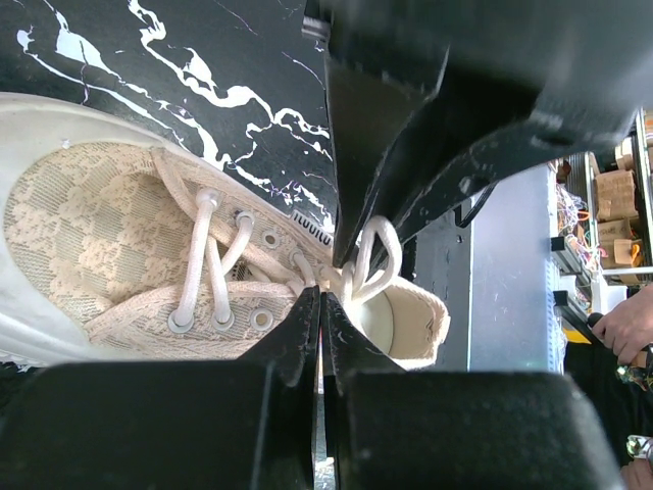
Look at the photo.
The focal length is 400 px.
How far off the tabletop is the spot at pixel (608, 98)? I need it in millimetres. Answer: It's 183 millimetres up.
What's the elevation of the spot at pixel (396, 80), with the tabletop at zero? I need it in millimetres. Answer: It's 152 millimetres up.
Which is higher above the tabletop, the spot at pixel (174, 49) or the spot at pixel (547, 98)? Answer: It's the spot at pixel (547, 98).
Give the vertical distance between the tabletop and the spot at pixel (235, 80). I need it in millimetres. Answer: It's 0 millimetres up.
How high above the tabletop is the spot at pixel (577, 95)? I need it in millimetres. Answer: It's 178 millimetres up.
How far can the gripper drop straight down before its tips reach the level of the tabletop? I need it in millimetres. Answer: The drop is 87 millimetres.
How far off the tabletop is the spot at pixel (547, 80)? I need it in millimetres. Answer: Its height is 174 millimetres.
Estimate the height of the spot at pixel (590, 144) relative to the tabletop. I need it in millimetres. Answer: Its height is 178 millimetres.
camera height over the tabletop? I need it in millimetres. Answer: It's 189 millimetres up.
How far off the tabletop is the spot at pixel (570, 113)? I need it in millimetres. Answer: It's 176 millimetres up.
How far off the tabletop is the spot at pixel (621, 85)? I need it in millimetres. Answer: Its height is 185 millimetres.
